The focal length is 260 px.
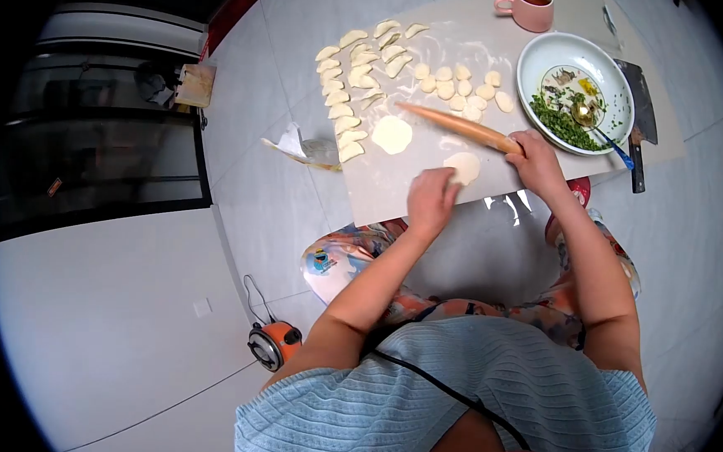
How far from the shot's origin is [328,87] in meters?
0.558

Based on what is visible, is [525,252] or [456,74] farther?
[525,252]

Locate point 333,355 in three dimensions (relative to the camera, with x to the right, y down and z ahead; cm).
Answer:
(-3.9, 17.1, 31.0)

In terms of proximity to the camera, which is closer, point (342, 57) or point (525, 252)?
point (342, 57)

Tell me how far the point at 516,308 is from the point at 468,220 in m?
0.383

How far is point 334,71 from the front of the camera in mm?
548

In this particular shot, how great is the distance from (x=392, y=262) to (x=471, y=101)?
1.099 feet

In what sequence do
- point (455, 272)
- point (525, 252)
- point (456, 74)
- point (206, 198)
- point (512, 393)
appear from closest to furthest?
point (512, 393) < point (456, 74) < point (525, 252) < point (455, 272) < point (206, 198)

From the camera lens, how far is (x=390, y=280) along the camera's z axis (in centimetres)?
39.9

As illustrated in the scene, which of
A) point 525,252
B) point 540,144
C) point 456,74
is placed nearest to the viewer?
point 540,144

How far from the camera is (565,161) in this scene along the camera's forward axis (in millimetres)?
337

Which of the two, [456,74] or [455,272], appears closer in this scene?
[456,74]

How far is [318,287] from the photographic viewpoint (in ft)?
1.604

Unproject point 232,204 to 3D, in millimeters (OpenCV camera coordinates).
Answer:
(-781, -129, 1416)

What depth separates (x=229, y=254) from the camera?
1469mm

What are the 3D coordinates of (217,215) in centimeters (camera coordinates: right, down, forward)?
(-94.7, -6.9, 150.5)

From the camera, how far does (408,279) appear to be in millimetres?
941

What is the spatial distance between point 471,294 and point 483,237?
0.663 feet

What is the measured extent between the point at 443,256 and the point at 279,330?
2.800ft

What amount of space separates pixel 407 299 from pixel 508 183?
0.323 metres

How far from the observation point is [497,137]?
35.8cm

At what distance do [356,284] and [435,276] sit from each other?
0.535 m

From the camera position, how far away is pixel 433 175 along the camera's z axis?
0.414 meters
